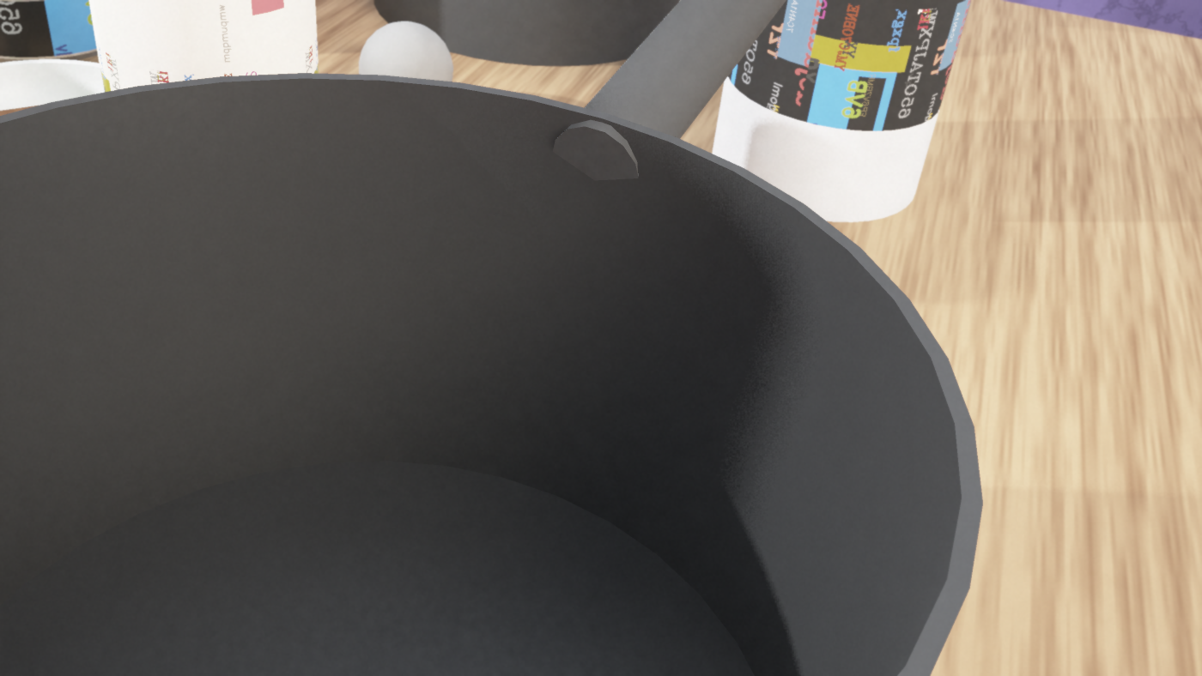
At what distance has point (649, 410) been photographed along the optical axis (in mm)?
282

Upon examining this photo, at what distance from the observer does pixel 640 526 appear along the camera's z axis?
0.988ft

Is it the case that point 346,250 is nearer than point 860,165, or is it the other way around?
point 346,250

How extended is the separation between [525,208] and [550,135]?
21 mm

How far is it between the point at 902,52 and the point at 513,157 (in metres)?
0.215

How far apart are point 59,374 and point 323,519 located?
75 mm

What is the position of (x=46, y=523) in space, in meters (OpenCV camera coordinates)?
(-0.131, 0.044, 0.273)

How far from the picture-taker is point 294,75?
25.5 centimetres

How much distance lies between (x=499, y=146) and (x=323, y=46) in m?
0.326

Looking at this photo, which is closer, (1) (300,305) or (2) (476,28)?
(1) (300,305)

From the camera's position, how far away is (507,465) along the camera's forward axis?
31.6 cm

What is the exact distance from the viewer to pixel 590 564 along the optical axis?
11.66 inches

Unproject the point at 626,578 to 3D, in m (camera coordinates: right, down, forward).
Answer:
(0.006, 0.061, 0.293)

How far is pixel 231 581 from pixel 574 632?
0.276 feet

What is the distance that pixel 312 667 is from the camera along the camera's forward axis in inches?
10.33

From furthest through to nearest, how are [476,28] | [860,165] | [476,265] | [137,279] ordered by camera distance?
1. [476,28]
2. [860,165]
3. [476,265]
4. [137,279]

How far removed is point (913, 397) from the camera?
0.197 meters

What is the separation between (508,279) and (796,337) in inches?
3.14

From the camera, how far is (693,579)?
11.49 inches

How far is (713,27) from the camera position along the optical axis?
28.5 cm

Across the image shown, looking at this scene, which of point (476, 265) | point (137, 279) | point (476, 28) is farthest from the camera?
point (476, 28)

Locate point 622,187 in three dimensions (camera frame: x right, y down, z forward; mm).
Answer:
(5, -34, 258)
